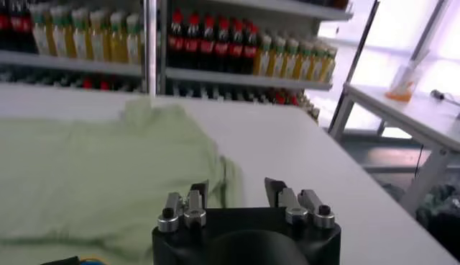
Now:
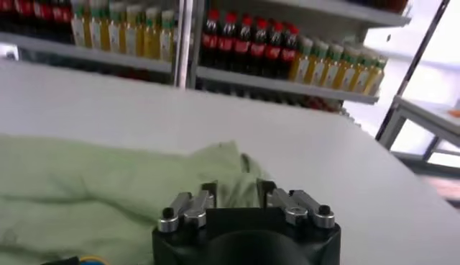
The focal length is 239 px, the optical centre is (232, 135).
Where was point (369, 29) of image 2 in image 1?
[321, 23]
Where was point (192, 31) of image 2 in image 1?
[157, 33]
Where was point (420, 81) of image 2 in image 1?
[370, 65]
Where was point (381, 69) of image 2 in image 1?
[332, 59]
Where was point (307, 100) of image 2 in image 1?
[272, 90]
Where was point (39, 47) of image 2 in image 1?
[2, 60]
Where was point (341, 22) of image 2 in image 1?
[297, 16]
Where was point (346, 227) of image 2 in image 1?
hidden
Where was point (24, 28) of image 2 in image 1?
out of view
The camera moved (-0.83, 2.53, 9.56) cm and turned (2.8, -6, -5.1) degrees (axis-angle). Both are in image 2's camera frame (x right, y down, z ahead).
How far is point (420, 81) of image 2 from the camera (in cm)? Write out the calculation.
Match in image 1: (370, 65)
Lens distortion: small
Without the rotation = (370, 65) rotated by (-2.8, 6, 5.1) degrees = (409, 87)
Shift in x = 409 − 420 = -11 px
Pixels from centre = 409 − 232 = 177 px
Depth = (focal length × move right − pixels from centre × move ahead) ÷ shift = (239 × (-0.83) − 177 × 9.56) ÷ (-11) = (-198.37 − 1692.12) ÷ (-11) = -1890.49 ÷ (-11) = 171.9 cm
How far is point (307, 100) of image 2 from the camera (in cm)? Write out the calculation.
Match in image 1: (272, 90)
Lens distortion: small
Without the rotation = (272, 90) rotated by (-2.8, 6, 5.1) degrees = (301, 106)
Shift in x = 301 − 307 = -6 px, too small to triangulate
Depth ≈ 134.2 cm
